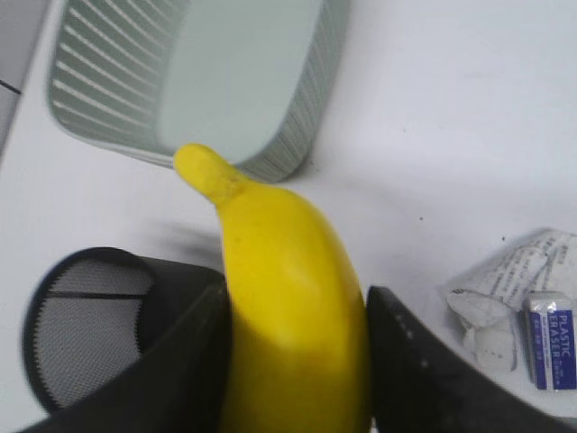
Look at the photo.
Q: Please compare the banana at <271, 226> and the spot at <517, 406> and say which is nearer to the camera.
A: spot at <517, 406>
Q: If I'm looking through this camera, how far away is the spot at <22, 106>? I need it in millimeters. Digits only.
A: 368
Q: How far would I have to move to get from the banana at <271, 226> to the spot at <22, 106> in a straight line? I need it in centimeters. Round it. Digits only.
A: 34
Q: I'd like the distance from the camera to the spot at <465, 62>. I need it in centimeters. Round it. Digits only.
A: 28
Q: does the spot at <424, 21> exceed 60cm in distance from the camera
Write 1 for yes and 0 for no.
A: 0
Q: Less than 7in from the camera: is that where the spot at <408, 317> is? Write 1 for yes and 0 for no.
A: 1
